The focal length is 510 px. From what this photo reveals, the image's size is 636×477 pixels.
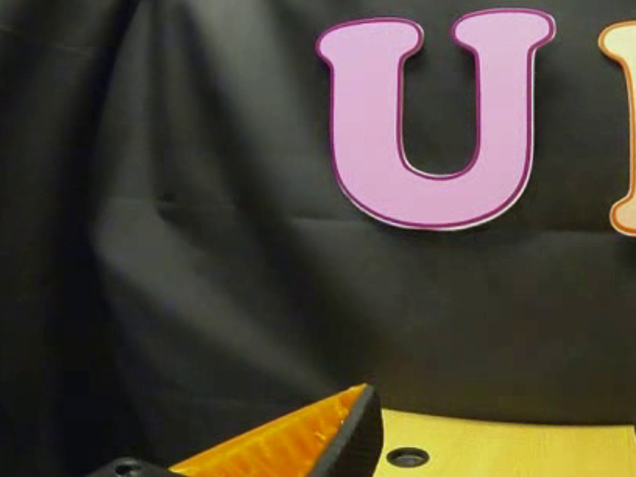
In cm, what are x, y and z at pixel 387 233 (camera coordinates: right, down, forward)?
(8.6, -0.8, 61.9)

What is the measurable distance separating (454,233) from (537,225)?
100 mm

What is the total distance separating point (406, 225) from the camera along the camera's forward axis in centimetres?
60.6

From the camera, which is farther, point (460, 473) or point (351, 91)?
point (351, 91)

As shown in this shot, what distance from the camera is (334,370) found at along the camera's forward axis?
696 millimetres

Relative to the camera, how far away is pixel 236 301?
0.71 m

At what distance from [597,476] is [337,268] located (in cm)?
42.5

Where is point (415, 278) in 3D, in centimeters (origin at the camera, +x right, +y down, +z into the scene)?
(11.9, 5.7, 61.4)

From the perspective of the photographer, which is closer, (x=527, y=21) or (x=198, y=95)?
(x=527, y=21)

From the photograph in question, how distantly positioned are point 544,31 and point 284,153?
14.92 inches

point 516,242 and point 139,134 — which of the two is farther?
point 139,134

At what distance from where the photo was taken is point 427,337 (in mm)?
625

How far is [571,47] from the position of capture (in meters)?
0.49

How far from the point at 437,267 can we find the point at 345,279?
0.12m

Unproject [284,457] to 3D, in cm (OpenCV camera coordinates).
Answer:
(-1.3, 6.1, 11.4)

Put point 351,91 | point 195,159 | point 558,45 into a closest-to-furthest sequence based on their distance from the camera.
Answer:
point 558,45 < point 351,91 < point 195,159

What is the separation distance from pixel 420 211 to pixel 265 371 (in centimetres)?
34.4

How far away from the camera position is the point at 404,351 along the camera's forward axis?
644mm

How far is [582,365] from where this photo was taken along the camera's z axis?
54.6cm

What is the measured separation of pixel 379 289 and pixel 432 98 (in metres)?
0.28

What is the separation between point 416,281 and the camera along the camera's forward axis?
2.013ft

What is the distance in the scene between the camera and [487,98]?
53.4 cm

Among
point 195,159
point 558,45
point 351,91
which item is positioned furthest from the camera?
point 195,159
